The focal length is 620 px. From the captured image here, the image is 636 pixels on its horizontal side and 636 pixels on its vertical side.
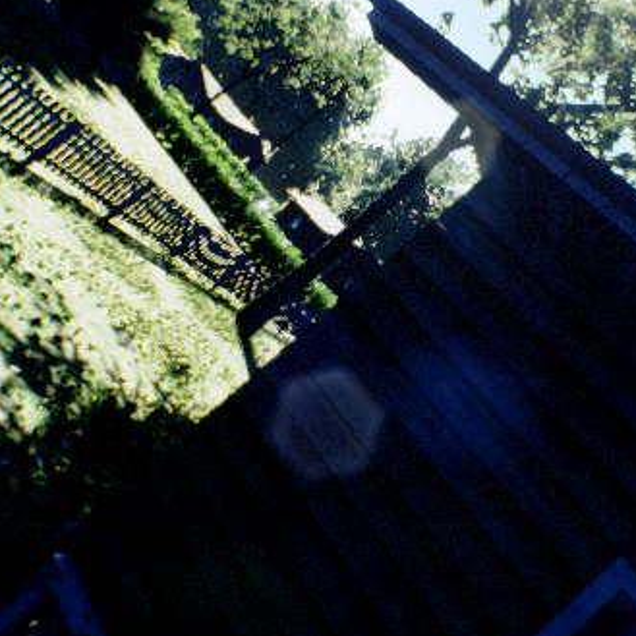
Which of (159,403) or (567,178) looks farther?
(159,403)

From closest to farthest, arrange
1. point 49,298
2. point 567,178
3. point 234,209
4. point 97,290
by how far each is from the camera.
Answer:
point 567,178 → point 49,298 → point 97,290 → point 234,209

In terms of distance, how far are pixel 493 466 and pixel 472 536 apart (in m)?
0.37

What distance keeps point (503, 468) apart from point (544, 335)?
2.55 feet

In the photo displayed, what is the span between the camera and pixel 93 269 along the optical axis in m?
11.8

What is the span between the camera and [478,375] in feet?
11.5

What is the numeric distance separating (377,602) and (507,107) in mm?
2587

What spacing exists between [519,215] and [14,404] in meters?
5.55

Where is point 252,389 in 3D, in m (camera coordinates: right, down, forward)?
(-0.38, 0.43, 3.99)

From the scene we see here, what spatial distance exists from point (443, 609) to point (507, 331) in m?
1.50

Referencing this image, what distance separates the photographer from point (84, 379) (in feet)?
27.9

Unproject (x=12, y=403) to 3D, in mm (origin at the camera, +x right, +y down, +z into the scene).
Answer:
(-3045, 819, 6878)

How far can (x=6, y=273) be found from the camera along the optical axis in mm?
8856

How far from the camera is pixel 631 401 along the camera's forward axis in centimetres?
318

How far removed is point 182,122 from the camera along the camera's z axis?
3915 centimetres

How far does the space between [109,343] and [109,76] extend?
36131mm

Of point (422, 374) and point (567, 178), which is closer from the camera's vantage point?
point (567, 178)

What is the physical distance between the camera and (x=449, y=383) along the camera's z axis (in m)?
3.56

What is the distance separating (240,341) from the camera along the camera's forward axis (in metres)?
17.3

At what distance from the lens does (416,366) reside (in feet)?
12.0

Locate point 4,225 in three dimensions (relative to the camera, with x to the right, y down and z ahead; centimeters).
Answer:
(-464, -146, 996)

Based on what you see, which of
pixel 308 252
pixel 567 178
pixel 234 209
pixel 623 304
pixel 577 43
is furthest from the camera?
pixel 308 252
